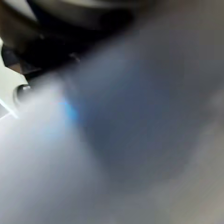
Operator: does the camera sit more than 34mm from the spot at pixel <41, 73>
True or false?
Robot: True
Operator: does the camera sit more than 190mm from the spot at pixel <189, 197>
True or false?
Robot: False
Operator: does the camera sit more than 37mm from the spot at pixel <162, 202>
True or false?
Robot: True
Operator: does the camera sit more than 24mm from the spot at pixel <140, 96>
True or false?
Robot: True
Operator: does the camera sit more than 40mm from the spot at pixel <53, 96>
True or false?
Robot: True
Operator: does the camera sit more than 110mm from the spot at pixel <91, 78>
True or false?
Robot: False
